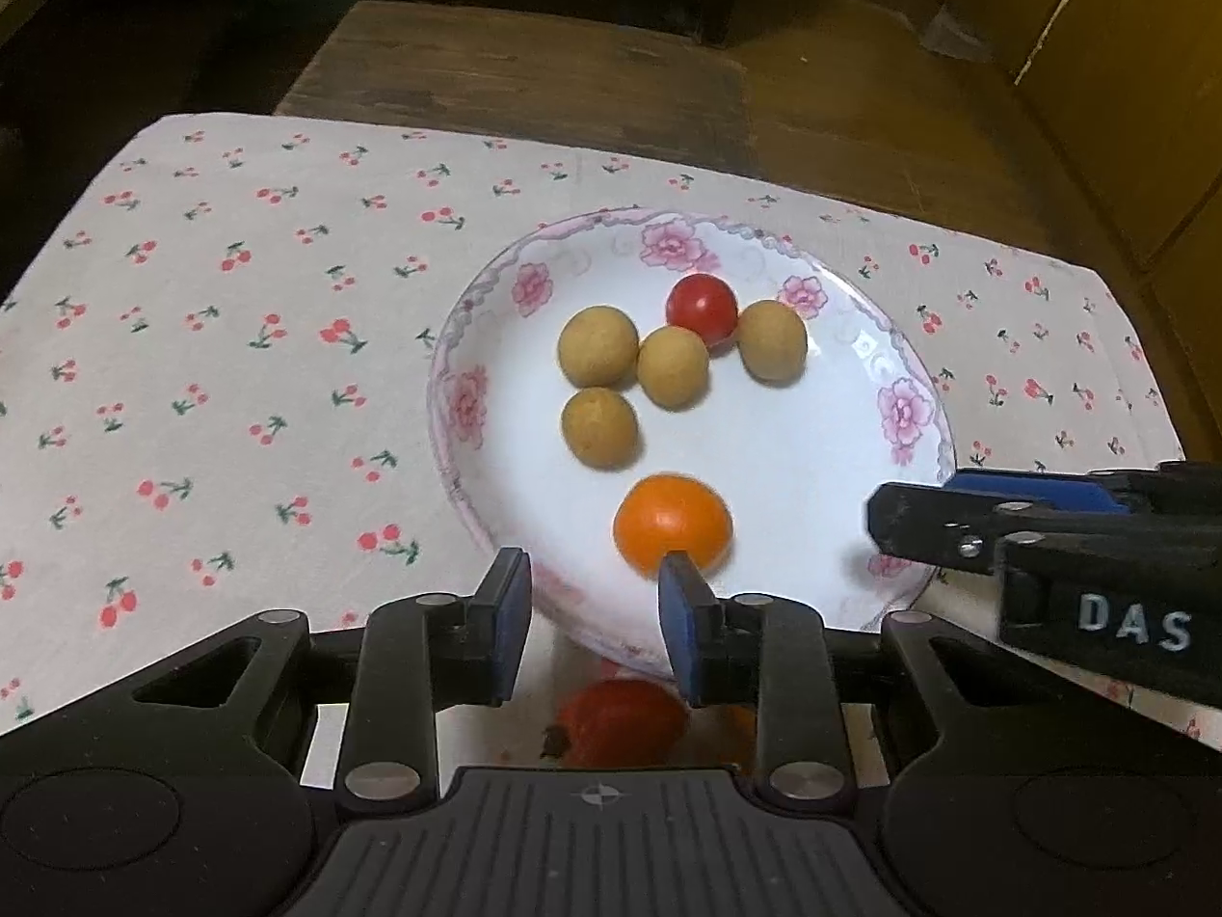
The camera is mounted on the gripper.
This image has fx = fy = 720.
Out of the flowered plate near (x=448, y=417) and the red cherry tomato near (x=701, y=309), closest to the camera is the flowered plate.
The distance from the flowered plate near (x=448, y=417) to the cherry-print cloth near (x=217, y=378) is 99 millimeters.
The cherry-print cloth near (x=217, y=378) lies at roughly 241 millimeters from the camera.
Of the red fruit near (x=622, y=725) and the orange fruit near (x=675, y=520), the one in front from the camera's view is the red fruit.
